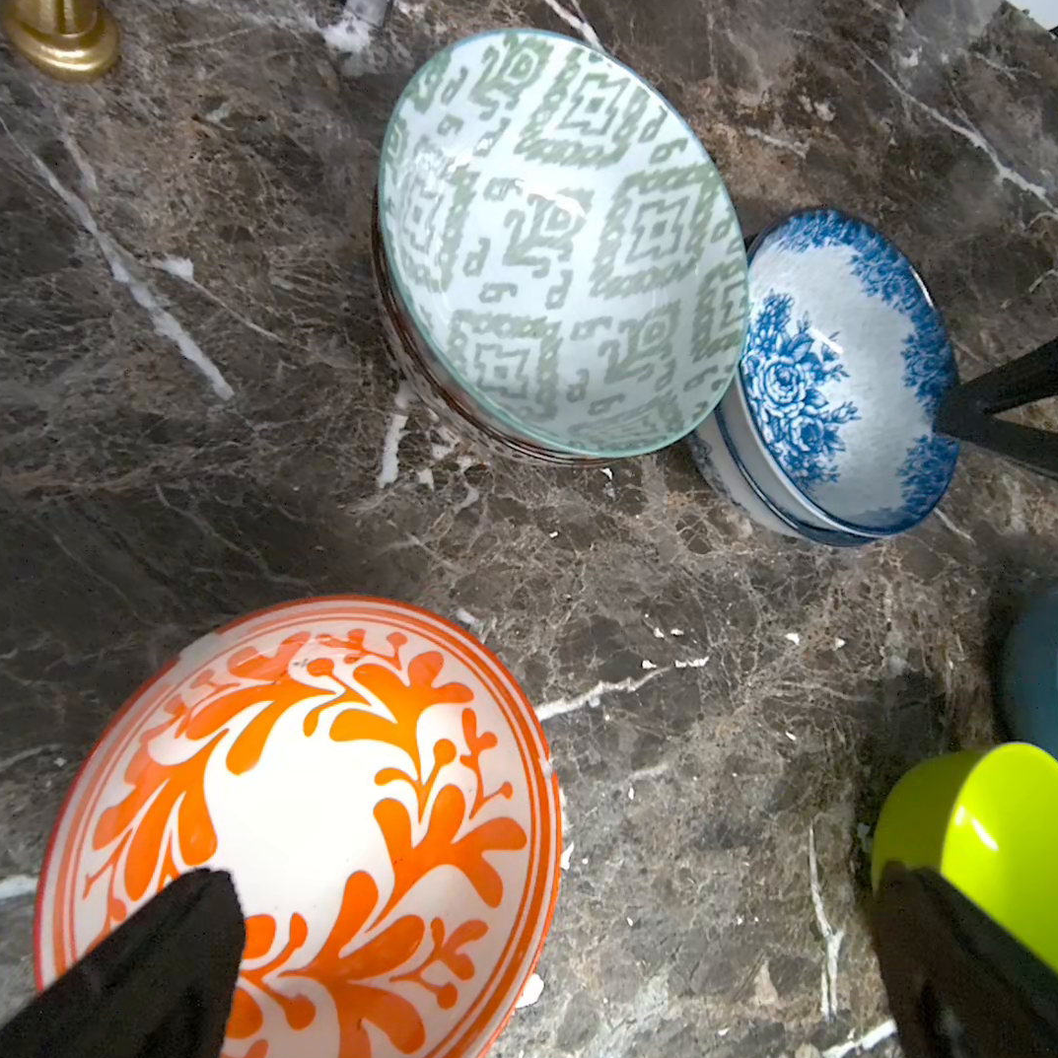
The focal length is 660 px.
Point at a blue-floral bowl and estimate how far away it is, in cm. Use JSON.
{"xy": [845, 375], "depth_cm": 29.0}
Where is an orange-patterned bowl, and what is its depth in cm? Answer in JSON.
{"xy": [326, 756], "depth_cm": 19.4}
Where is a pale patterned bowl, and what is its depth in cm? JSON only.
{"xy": [563, 243], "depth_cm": 23.5}
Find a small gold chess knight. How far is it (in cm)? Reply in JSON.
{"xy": [56, 21], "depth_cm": 18.7}
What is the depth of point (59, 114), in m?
0.203
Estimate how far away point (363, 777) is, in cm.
19.8
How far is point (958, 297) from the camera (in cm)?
40.4
